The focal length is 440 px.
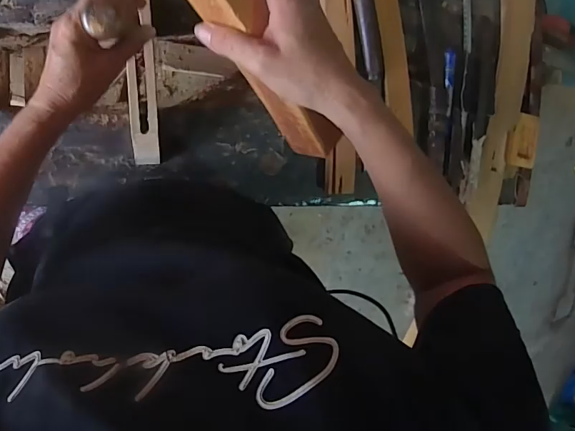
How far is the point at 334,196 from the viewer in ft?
2.13

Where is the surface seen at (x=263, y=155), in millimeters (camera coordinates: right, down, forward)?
(-32, -82, 605)

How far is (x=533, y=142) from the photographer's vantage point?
29.04 inches

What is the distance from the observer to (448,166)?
69.0 cm

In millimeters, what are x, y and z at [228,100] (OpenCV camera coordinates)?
(-76, -157, 585)

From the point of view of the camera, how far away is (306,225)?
1469 millimetres

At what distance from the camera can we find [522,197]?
0.80 meters

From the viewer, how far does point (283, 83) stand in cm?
30.0

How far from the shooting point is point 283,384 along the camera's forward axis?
0.657ft

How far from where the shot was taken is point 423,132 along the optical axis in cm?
66.8

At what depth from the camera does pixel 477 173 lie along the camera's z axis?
708 millimetres
